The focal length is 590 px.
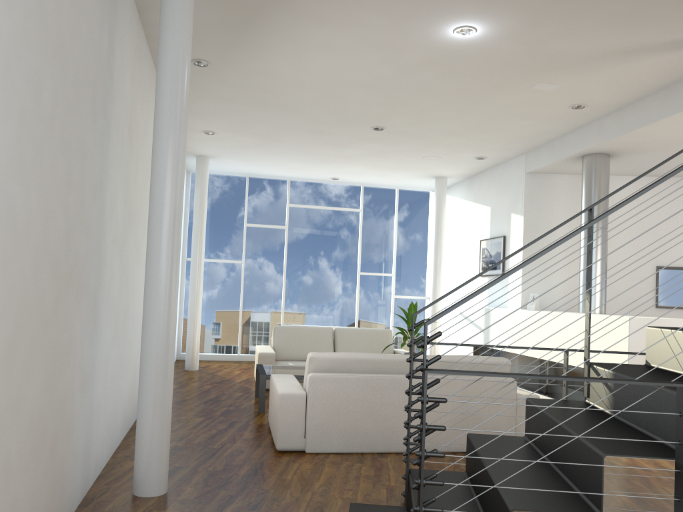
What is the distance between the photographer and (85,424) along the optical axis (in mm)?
2457

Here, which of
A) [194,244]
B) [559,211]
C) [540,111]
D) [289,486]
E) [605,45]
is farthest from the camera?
[194,244]

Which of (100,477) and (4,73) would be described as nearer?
(4,73)

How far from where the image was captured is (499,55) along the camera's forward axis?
359 cm

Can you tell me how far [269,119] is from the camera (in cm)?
514

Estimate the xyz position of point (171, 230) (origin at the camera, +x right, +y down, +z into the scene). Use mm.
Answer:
(-750, -181, 2603)

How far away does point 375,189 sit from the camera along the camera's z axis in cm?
814

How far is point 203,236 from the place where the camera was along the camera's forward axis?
663 cm

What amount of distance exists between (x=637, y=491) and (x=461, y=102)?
2.88 meters

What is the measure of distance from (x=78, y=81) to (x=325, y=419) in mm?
2153

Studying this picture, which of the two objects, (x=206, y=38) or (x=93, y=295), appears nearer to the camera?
(x=93, y=295)

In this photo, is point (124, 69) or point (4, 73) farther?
point (124, 69)

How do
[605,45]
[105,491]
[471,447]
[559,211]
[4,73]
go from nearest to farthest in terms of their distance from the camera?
[4,73] < [471,447] < [105,491] < [605,45] < [559,211]

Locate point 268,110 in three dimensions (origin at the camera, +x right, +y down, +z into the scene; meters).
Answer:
(-0.60, -1.33, 4.88)

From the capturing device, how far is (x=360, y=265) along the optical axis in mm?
8026

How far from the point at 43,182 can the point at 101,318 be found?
3.54 feet

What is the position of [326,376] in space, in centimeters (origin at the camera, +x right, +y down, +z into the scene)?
(-9, 60, 337)

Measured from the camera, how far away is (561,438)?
79.1 inches

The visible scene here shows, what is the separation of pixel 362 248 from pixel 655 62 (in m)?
4.86

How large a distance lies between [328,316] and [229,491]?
17.4 ft

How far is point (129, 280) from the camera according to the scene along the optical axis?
343 cm

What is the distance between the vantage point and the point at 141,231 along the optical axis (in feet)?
12.4

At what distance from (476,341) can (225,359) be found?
3294 millimetres
